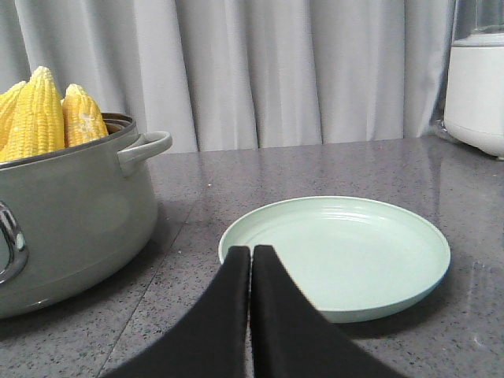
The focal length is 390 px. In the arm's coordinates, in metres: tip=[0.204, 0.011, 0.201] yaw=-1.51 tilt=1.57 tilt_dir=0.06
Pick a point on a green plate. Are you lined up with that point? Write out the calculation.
Green plate: pixel (339, 252)
Going straight down, the gripper lands: below the picture
Offset right in the picture ~ 0.079 m
Offset up in the picture ~ 0.219 m
Picture right, in the arm's axes = (cos(yaw), sin(yaw)) = (cos(-1.51), sin(-1.51)) = (0.061, -0.998)
Picture up, in the arm's axes = (-sin(yaw), cos(yaw)) = (0.998, 0.061)
Move = offset right * picture right + offset up * picture up = 0.079 * (0.061, -0.998) + 0.219 * (0.998, 0.061) = (0.223, -0.065) m
New position = tip + move = (0.204, 0.011) + (0.223, -0.065) = (0.427, -0.054) m
Length of the move = sqrt(0.223**2 + (-0.065)**2) = 0.232 m
Lined up (within 0.02 m)? 0.232 >= 0.02, so no
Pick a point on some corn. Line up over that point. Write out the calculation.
Corn: pixel (46, 114)
Going straight down, the gripper lands: below the picture
Offset right in the picture ~ -0.198 m
Offset up in the picture ~ 0.283 m
Picture right, in the arm's axes = (cos(yaw), sin(yaw)) = (cos(-1.51), sin(-1.51)) = (0.061, -0.998)
Picture up, in the arm's axes = (-sin(yaw), cos(yaw)) = (0.998, 0.061)
Move = offset right * picture right + offset up * picture up = -0.198 * (0.061, -0.998) + 0.283 * (0.998, 0.061) = (0.270, 0.215) m
New position = tip + move = (0.204, 0.011) + (0.270, 0.215) = (0.474, 0.226) m
Length of the move = sqrt(0.270**2 + 0.215**2) = 0.345 m
Lined up to begin with (within 0.02 m)? 0.345 >= 0.02, so no
